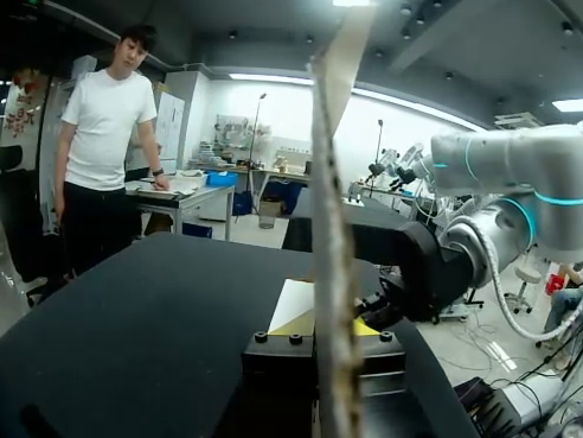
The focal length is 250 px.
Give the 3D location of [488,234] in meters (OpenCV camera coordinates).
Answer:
(0.257, 0.020, 0.253)

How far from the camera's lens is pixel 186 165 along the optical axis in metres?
4.218

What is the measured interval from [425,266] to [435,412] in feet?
0.644

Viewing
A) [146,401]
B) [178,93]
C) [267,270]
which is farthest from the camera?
[178,93]

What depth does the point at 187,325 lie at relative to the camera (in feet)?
1.137

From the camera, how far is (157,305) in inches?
14.91

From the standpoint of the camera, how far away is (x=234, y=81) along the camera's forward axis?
4357mm

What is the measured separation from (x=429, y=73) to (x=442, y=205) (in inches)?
142.53

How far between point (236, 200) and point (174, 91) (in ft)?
7.659

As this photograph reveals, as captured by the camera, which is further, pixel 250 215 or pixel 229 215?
pixel 250 215

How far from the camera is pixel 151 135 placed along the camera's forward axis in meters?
1.166

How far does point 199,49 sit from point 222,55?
1.766ft

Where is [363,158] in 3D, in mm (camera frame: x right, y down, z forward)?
(1345, -1161, 4515)

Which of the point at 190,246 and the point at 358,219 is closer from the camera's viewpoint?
the point at 190,246

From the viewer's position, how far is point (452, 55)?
9.215ft

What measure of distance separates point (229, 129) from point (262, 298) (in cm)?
461.6

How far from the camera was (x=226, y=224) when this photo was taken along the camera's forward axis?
2.298 meters

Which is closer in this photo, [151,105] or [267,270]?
[267,270]

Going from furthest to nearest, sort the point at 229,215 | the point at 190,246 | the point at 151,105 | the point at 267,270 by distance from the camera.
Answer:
the point at 229,215 → the point at 151,105 → the point at 190,246 → the point at 267,270

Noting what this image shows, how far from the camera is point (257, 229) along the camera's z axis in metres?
3.500

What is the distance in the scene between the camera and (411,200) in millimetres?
3582

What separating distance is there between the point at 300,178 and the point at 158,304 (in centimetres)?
389.3

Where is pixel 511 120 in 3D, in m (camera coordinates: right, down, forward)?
(3.673, -1.752, 2.764)
